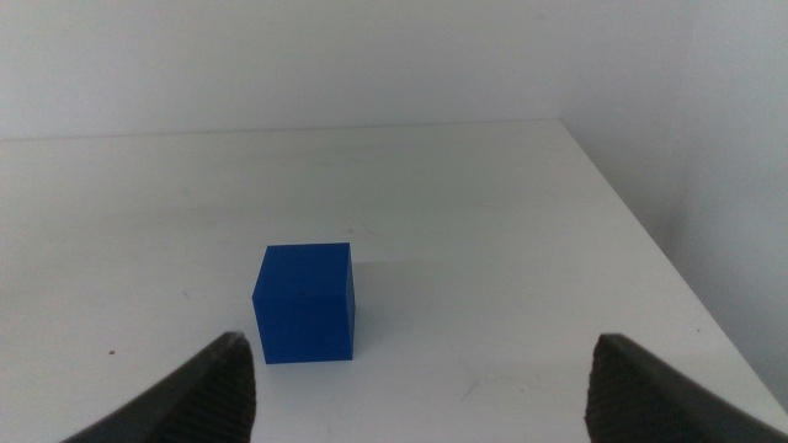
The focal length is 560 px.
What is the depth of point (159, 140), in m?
0.618
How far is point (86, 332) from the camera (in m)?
0.350
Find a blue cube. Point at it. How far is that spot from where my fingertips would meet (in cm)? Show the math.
Where the fingertips would meet: pixel (420, 374), depth ≈ 11.9 cm
Blue cube: pixel (302, 299), depth ≈ 29.6 cm
Ahead = object depth − fingertip depth = 29.6 − 11.9 = 17.7 cm
Right of the fingertips ≈ -5.2 cm
Down from the fingertips ≈ 0.8 cm
Distance = √(ahead² + right² + down²) = √(17.7² + (-5.2)² + 0.8²) = 18.5 cm
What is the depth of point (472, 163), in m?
0.545
